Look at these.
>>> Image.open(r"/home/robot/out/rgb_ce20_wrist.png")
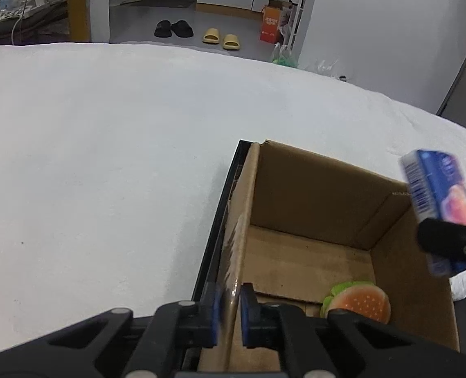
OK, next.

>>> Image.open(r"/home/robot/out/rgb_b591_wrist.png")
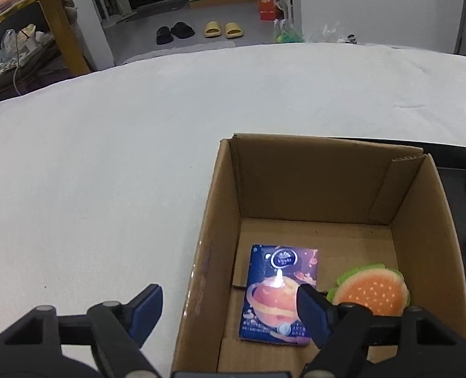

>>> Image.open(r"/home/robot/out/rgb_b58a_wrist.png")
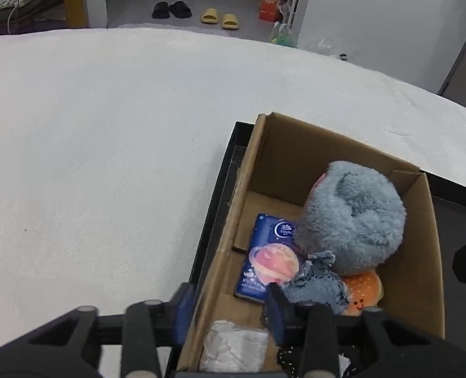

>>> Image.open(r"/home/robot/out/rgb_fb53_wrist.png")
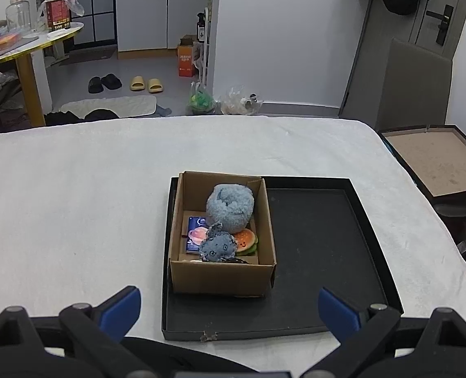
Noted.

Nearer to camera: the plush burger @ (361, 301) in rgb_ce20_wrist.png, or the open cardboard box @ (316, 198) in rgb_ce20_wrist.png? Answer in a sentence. That's the plush burger.
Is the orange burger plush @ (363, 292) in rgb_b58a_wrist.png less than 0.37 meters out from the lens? Yes
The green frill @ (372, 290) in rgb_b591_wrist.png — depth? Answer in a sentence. It's about 0.180 meters away.
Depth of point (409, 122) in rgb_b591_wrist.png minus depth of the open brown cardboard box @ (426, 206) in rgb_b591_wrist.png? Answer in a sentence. It's 0.185 meters farther away.
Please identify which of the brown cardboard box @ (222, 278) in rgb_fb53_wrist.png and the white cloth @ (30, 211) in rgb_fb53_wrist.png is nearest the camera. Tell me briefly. The brown cardboard box, I think.
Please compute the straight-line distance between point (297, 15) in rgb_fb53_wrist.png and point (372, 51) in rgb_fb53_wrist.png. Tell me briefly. Approximately 0.492 meters.
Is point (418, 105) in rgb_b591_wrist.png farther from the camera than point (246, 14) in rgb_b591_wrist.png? No
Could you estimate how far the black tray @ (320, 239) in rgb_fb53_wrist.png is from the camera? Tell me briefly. Maybe 0.587 meters.
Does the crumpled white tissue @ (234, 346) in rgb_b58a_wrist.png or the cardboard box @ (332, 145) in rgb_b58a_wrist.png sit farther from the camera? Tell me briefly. The cardboard box, by depth.
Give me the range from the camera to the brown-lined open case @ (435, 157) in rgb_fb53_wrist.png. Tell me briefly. Somewhere near 0.877 meters.
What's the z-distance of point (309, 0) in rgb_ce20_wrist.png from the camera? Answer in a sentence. It's roughly 1.273 meters from the lens.
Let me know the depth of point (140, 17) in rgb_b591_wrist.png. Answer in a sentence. Its depth is about 2.432 meters.
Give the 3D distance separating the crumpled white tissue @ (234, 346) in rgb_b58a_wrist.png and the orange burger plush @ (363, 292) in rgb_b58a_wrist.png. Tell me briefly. 0.109 meters
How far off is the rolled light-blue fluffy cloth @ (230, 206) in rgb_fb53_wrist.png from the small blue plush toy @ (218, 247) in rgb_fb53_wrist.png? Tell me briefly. About 0.070 meters.
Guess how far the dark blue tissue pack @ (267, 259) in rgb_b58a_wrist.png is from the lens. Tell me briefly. About 0.221 meters from the camera.
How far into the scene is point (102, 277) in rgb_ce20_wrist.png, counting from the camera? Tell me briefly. 0.238 meters.
